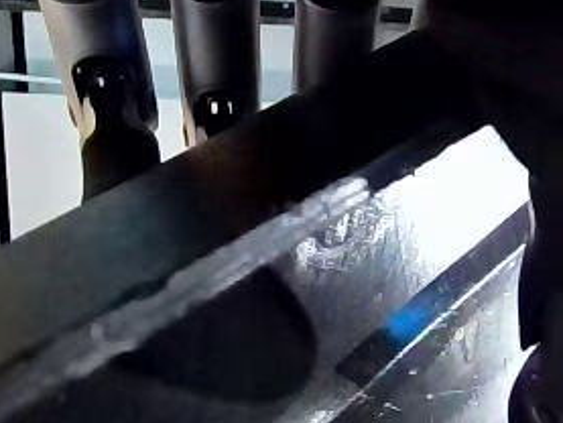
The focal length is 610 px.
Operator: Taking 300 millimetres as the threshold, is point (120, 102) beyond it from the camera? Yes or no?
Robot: No
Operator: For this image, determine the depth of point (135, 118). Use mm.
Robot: ~135 millimetres
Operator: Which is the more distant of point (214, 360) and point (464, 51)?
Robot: Point (214, 360)
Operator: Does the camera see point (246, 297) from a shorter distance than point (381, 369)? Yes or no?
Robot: Yes
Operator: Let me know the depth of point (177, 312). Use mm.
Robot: ~99 millimetres
